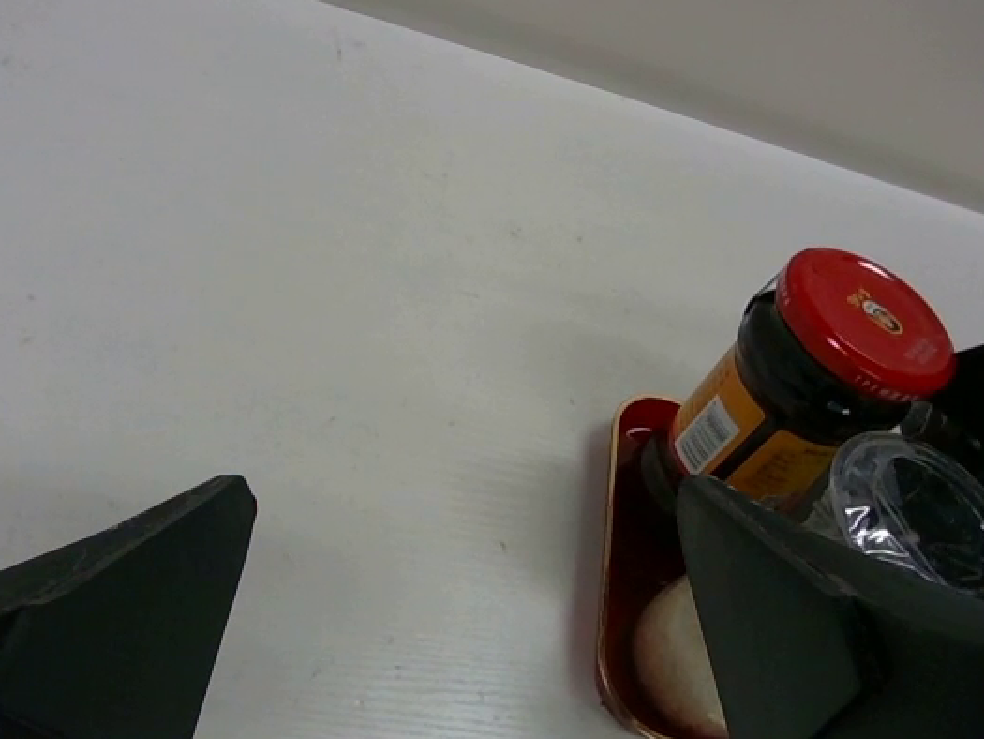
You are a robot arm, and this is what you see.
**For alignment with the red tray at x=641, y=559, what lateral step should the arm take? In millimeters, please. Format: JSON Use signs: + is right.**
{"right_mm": 74}

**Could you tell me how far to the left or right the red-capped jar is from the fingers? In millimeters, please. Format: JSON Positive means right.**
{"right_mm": 118}

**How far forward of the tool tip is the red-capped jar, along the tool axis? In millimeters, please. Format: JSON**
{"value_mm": 82}

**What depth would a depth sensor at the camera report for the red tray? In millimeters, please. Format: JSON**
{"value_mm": 320}

